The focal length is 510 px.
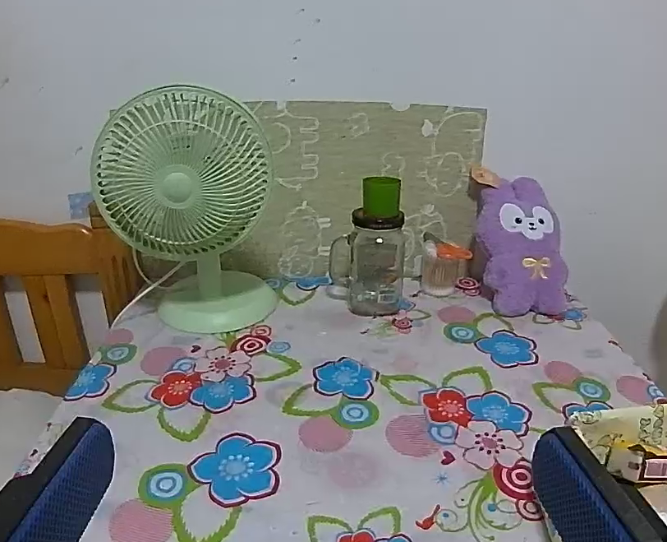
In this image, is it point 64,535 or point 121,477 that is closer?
point 64,535

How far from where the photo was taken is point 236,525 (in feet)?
1.209

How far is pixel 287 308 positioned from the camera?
72.9 cm

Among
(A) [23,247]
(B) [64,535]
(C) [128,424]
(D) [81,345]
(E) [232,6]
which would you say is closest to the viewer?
(B) [64,535]

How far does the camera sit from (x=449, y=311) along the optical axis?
726mm

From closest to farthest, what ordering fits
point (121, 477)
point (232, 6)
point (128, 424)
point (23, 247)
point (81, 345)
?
point (121, 477) < point (128, 424) < point (232, 6) < point (23, 247) < point (81, 345)

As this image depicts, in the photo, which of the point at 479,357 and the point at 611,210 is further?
the point at 611,210

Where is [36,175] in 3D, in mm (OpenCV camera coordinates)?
(-506, -165, 747)

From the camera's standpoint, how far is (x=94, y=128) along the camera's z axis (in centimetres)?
72.7

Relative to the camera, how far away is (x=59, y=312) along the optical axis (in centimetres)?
81.2

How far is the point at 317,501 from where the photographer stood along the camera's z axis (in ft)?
1.306

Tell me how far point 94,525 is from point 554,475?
0.391m

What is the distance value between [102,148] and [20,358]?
58.5 cm

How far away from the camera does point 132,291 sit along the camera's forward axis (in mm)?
794

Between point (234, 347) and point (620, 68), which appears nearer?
point (234, 347)

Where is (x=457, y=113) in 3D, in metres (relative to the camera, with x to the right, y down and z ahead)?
(0.195, -0.245, 0.750)

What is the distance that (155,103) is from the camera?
514 millimetres

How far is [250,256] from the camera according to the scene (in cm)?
82.4

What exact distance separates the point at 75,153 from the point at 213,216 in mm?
356

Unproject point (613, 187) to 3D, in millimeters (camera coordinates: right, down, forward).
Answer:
(501, -149, 799)

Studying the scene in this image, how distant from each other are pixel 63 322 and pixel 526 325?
2.542ft

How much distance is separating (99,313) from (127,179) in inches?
15.52

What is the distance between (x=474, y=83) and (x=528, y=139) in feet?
0.427
